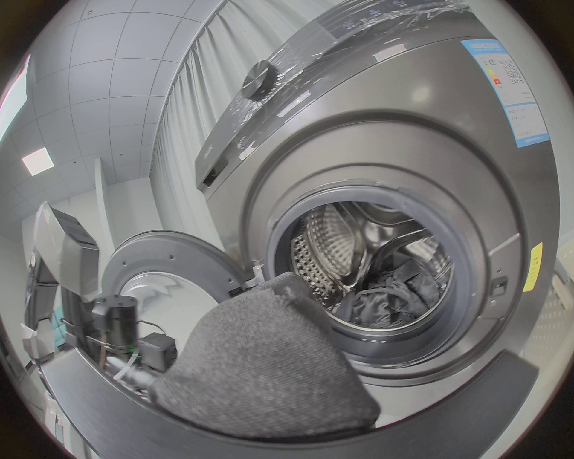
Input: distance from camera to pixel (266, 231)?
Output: About 27 cm.
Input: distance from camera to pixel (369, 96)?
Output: About 11 cm.
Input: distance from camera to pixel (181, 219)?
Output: About 198 cm.
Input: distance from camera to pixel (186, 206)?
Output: About 175 cm.
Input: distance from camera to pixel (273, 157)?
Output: About 20 cm.
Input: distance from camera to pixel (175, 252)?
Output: About 27 cm.
